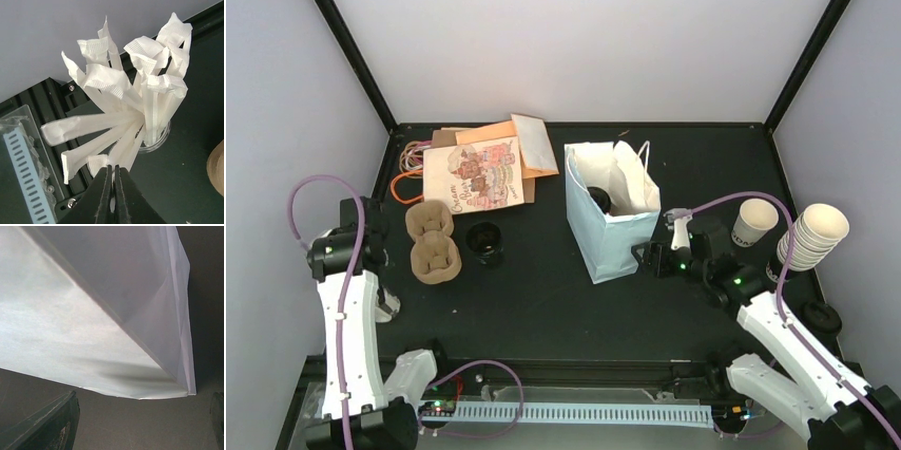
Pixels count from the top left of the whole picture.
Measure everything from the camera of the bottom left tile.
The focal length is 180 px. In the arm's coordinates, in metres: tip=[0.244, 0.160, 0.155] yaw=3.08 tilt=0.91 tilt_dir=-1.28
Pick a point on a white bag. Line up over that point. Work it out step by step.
White bag: pixel (86, 319)
Going straight down, the gripper lands at: (195, 407)
Error right in the picture ≈ 0.012 m (measured in the arm's xy plane; from this camera angle, the point appears left of the landing spot)
Error up in the picture ≈ 0.016 m
Picture right, in the arm's axes = (cos(yaw), sin(yaw)) = (cos(3.08), sin(3.08)) = (-0.998, 0.062)
Picture up, in the arm's axes = (-sin(yaw), cos(yaw)) = (-0.062, -0.998)
Move = error right · picture right + error up · picture up = 0.012 · (-0.998, 0.062) + 0.016 · (-0.062, -0.998) = (-0.013, -0.015) m
Goal = tip + move = (0.244, 0.160) + (-0.013, -0.015) = (0.231, 0.145) m
Distance to move = √((-0.013)² + (-0.015)²) = 0.01985 m
Already lined up (within 0.02 m)? 0.01985 < 0.02, so yes
